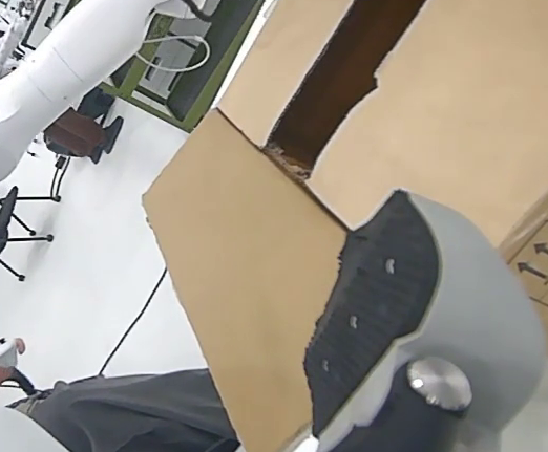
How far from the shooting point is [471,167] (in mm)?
251

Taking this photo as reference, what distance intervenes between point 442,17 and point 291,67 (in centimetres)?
11.0

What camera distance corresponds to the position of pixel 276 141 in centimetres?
38.5

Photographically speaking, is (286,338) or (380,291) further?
(286,338)

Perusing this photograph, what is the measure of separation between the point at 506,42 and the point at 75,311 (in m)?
2.617

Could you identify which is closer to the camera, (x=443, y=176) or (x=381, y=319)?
(x=381, y=319)

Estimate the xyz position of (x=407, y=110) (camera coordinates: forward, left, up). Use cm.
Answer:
(28.8, -6.5, 5.9)

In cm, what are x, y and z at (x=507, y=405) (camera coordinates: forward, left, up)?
(8.3, -3.1, -2.5)

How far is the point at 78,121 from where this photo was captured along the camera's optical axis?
301.8cm

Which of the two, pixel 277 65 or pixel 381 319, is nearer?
pixel 381 319

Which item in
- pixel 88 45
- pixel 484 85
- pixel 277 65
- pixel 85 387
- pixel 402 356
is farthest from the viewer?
pixel 85 387

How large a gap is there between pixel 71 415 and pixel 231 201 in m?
0.715

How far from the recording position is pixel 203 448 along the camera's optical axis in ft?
3.321

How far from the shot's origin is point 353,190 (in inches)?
11.87

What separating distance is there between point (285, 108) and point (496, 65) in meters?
0.145

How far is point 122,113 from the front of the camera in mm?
3238

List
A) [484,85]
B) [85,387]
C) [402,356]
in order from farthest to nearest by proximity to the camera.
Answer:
[85,387] → [484,85] → [402,356]

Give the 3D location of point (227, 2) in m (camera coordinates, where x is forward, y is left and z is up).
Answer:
(2.117, 0.195, 0.937)

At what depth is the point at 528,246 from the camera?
23.9 cm

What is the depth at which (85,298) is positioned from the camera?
2.506 meters

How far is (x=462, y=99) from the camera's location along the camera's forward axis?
0.265m

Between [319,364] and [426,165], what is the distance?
0.188 metres

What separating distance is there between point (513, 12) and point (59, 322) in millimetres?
2822
